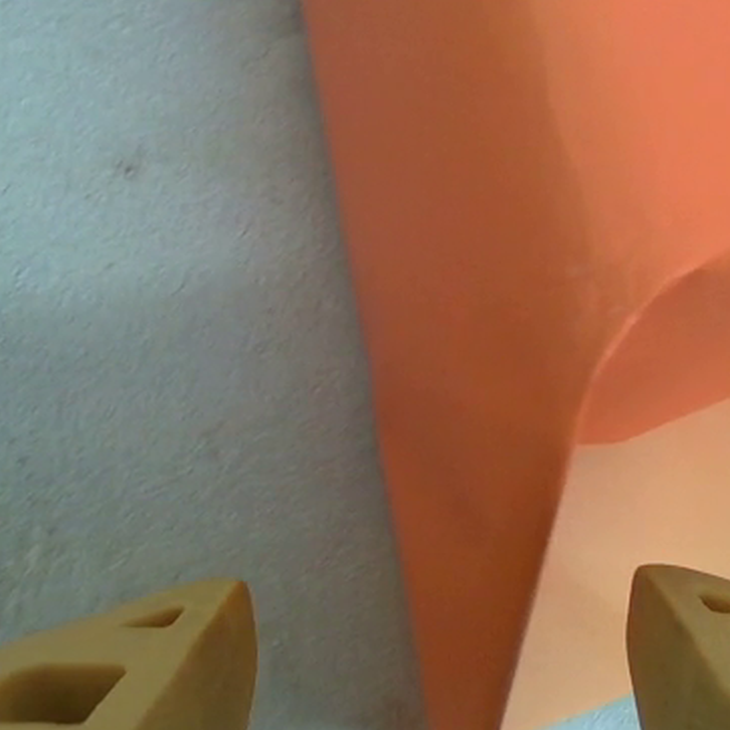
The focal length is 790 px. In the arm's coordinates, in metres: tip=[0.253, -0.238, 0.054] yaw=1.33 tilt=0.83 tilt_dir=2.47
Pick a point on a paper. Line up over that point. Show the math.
Paper: pixel (692, 117)
Spot straight below the gripper: (334, 588)
Offset right in the image ≈ 0.013 m
Offset up in the image ≈ 0.049 m
Image right, in the arm's axes = (cos(yaw), sin(yaw)) = (cos(1.33), sin(1.33)) = (0.238, 0.971)
Image up, in the arm's axes = (-sin(yaw), cos(yaw)) = (-0.971, 0.238)
Move = offset right * image right + offset up * image up = 0.013 * (0.238, 0.971) + 0.049 * (-0.971, 0.238) = (-0.044, 0.024) m
Goal = tip + move = (0.253, -0.238) + (-0.044, 0.024) = (0.209, -0.214) m
Length of the move = sqrt((-0.044)^2 + 0.024^2) = 0.050 m
Already lined up (within 0.02 m)? 0.050 >= 0.02, so no
